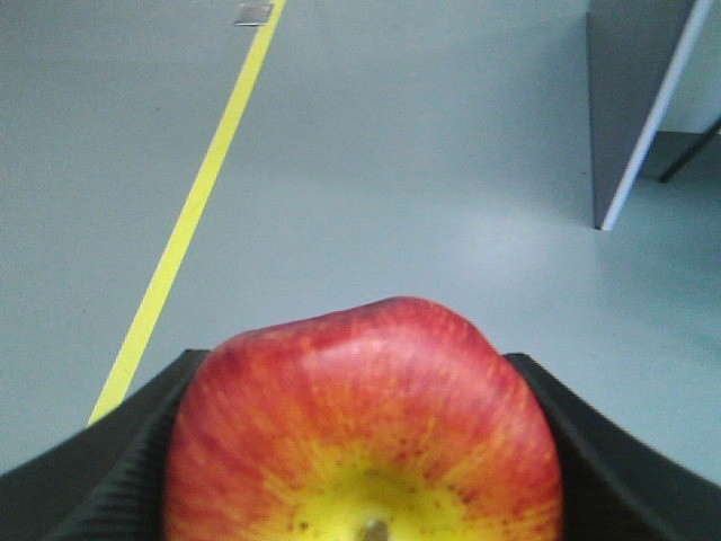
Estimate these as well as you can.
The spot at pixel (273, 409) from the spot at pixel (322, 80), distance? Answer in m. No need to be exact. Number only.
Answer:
1.68
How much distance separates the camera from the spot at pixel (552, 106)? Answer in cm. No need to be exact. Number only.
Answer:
150
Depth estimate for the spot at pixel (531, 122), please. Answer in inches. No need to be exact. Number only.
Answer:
58
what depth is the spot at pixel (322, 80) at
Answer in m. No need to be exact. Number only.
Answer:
1.68
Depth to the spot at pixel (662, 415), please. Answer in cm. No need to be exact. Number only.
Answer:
106
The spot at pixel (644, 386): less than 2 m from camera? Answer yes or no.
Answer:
yes
